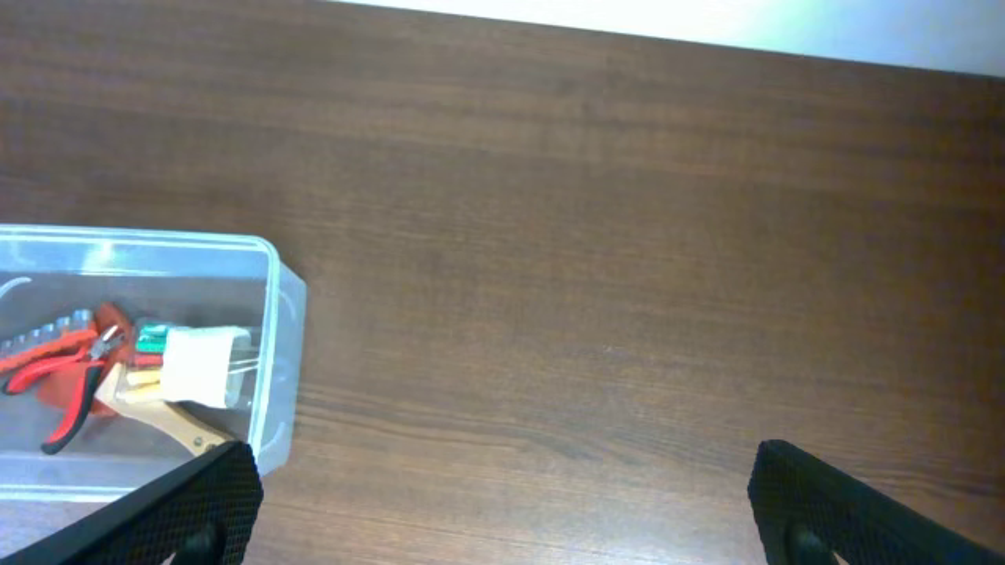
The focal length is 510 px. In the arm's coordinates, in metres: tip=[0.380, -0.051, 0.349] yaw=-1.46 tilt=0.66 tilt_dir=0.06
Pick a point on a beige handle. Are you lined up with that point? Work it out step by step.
Beige handle: at (159, 415)
Spot straight below the gripper: (482, 415)
Gap right in the image ≈ -0.268 m
Gap up in the image ≈ -0.001 m
Image right, in the arm's axes = (cos(yaw), sin(yaw)) = (cos(-1.46), sin(-1.46)) = (0.111, -0.994)
Image up, in the arm's axes = (-sin(yaw), cos(yaw)) = (0.994, 0.111)
Move = gap right × image right + gap up × image up = -0.268 × (0.111, -0.994) + (-0.001) × (0.994, 0.111) = (-0.031, 0.266) m
Goal = tip + move = (0.380, -0.051) + (-0.031, 0.266) = (0.349, 0.215) m
Length of the move = √((-0.031)² + 0.266²) = 0.268 m
Lined up (within 0.02 m)? 0.268 ≥ 0.02, so no
